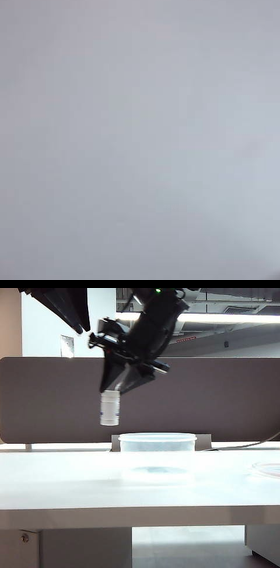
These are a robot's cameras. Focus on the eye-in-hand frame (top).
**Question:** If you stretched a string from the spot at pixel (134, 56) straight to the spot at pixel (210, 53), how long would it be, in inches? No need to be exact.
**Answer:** 2 in.

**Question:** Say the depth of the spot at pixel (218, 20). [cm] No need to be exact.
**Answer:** 31 cm.

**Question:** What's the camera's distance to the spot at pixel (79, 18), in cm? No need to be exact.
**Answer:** 33 cm.

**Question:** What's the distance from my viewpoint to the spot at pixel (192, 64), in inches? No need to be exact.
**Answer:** 12 in.

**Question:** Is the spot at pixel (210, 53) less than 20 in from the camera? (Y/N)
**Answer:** Y.

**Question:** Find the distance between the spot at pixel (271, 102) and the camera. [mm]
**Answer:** 282 mm.

